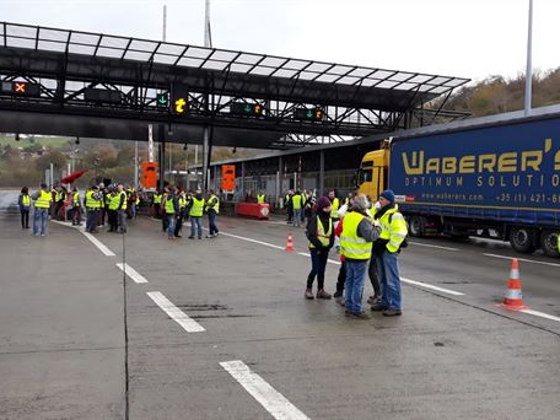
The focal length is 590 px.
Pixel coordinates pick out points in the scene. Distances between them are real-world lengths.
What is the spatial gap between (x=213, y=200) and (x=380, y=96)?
19337 millimetres

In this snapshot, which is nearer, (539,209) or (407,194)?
(539,209)

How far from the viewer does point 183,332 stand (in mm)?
6823

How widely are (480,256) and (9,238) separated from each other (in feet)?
46.3

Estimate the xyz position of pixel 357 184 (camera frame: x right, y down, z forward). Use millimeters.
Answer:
(3261, -1052, 24727)

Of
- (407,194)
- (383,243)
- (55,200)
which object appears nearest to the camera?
(383,243)

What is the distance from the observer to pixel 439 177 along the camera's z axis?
63.9 feet

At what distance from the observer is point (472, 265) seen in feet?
44.3

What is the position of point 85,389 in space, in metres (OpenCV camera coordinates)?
(-1.58, 1.46, 4.84)

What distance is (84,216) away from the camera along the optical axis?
32.6m

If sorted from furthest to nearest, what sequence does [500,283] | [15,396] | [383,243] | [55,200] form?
[55,200]
[500,283]
[383,243]
[15,396]

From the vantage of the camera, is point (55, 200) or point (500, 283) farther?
point (55, 200)

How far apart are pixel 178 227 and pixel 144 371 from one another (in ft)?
48.0

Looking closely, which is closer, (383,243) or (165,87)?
(383,243)

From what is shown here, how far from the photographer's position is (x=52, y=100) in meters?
30.1

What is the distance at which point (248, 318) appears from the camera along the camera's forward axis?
7.59 metres

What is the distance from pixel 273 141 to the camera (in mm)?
47885

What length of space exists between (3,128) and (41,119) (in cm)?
239

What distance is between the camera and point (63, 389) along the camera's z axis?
484 cm

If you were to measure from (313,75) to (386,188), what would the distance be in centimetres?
1127

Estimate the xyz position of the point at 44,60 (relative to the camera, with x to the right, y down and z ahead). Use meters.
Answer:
(-11.67, -7.41, 29.57)

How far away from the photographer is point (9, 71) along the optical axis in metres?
29.7

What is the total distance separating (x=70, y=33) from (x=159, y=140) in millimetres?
16039
